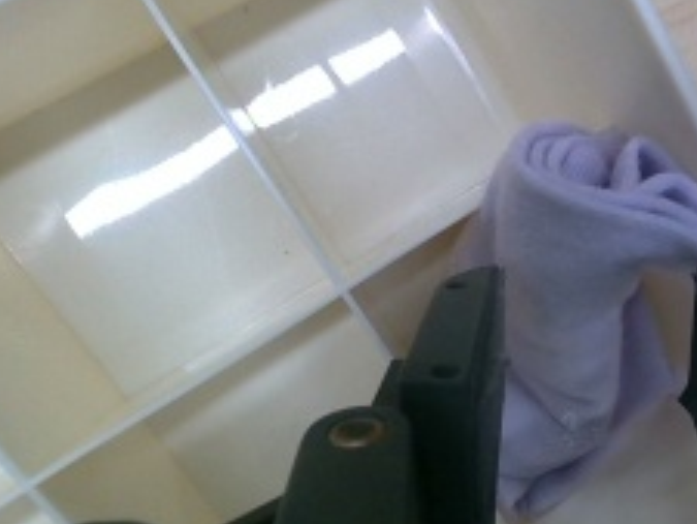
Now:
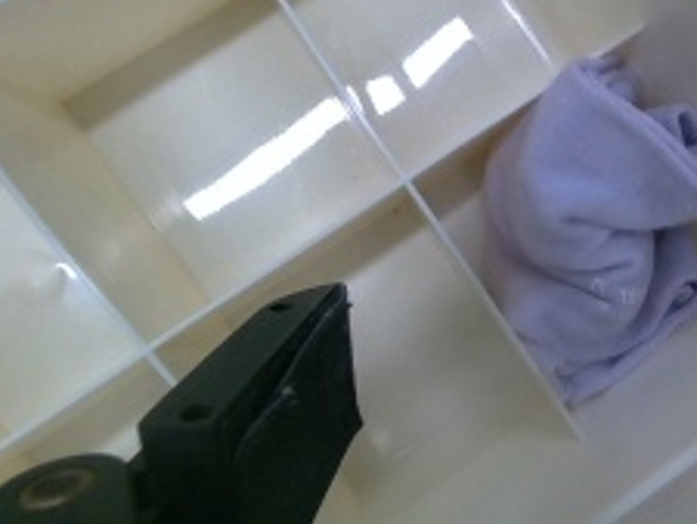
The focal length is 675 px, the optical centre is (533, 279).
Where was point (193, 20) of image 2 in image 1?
[103, 72]
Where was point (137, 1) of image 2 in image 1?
[31, 61]
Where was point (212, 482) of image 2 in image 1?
on the gripper
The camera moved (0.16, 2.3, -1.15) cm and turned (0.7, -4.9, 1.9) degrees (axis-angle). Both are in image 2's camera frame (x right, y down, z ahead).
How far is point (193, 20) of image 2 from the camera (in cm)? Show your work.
In image 1: (103, 72)
Lens distortion: small
Corrected for the turn = (103, 72) rotated by (-0.7, 4.9, -1.9) degrees = (175, 103)
Shift in y = 103 - 20 = 83 px
Pixels from centre = 103 - 279 = -176 px
Depth = (focal length * move down - pixels from centre * move ahead) / shift = (675 * 2.3 - (-176) * (-1.15)) / 83 = (1552.5 - 202.4) / 83 = 1350.1 / 83 = 16.3 cm
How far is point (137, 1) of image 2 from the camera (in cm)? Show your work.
In image 1: (31, 61)
Lens distortion: small
Corrected for the turn = (31, 61) rotated by (-0.7, 4.9, -1.9) degrees = (111, 97)
Shift in y = 97 - 1 = 96 px
Pixels from centre = 97 - 279 = -182 px
Depth = (focal length * move down - pixels from centre * move ahead) / shift = (675 * 2.3 - (-182) * (-1.15)) / 96 = (1552.5 - 209.3) / 96 = 1343.2 / 96 = 14.0 cm
